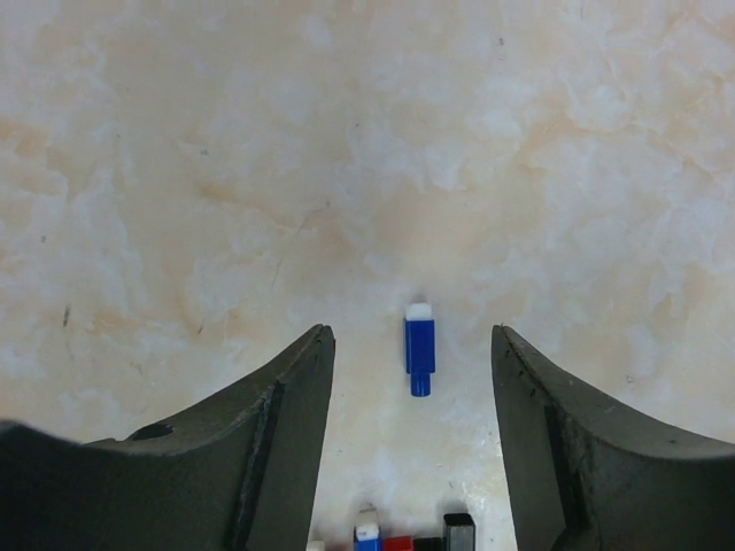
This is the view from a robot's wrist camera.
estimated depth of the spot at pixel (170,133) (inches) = 8.8
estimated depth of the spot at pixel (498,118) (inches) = 8.9
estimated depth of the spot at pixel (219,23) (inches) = 8.8
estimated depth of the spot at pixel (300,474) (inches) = 4.2
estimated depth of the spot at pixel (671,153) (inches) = 8.9
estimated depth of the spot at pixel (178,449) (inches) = 2.4
